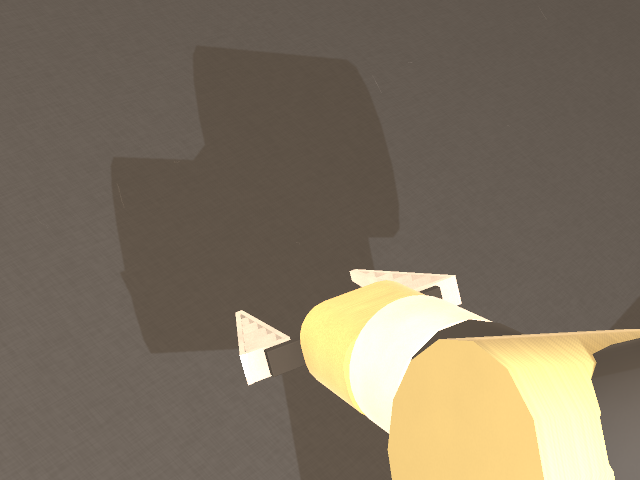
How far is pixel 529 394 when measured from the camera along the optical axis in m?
0.372

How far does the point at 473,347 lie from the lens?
1.283 feet

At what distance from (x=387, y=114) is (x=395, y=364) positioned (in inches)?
24.35

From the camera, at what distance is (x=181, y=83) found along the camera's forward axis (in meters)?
0.987

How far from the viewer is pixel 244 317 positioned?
2.148 ft

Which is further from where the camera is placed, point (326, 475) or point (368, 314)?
point (326, 475)

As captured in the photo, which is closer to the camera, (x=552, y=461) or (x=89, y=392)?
(x=552, y=461)

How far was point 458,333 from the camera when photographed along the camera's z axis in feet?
1.534

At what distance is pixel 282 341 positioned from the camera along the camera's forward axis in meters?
0.587

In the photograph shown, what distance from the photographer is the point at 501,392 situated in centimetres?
37.8

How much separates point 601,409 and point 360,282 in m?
0.306

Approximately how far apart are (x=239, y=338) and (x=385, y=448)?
0.227 m

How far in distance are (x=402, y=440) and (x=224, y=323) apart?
0.404 m

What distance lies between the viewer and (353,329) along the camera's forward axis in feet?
1.755

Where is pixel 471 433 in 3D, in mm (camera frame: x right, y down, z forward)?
(51, 66, 392)

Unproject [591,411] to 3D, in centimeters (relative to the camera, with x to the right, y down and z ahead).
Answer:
(8.9, 5.6, 37.8)

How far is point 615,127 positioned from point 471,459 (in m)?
0.898

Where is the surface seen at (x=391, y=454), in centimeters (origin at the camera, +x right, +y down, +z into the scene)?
(2.7, 8.0, 43.3)

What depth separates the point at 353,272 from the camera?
683mm

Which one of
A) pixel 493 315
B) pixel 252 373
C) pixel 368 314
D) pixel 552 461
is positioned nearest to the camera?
pixel 552 461

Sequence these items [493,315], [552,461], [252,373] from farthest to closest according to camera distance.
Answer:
[493,315] → [252,373] → [552,461]

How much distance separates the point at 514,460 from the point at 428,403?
0.159 feet
